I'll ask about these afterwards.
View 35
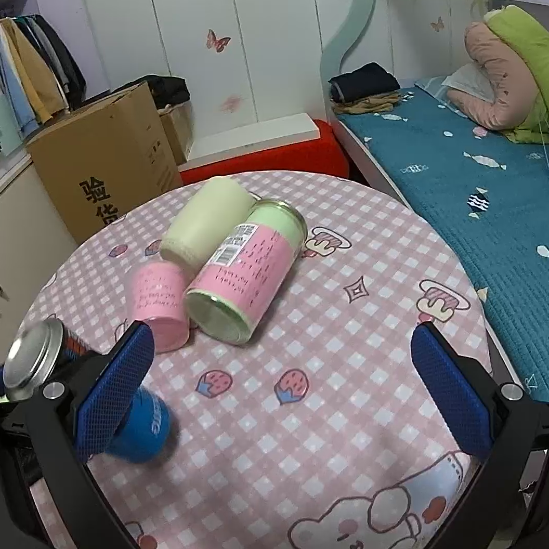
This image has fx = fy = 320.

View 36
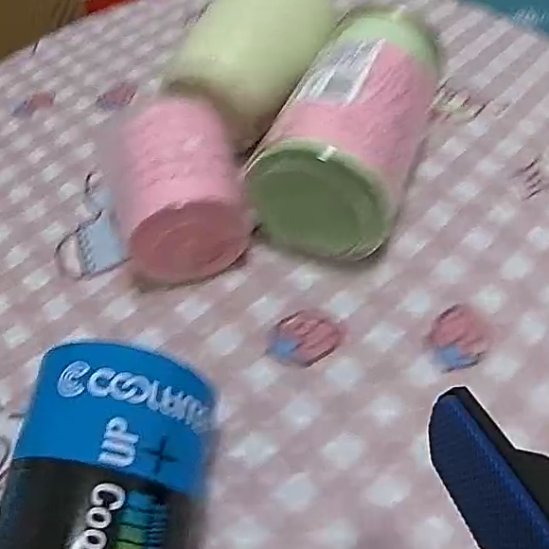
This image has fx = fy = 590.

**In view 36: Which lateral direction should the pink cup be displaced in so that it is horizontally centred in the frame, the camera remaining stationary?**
right

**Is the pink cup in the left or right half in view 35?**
left

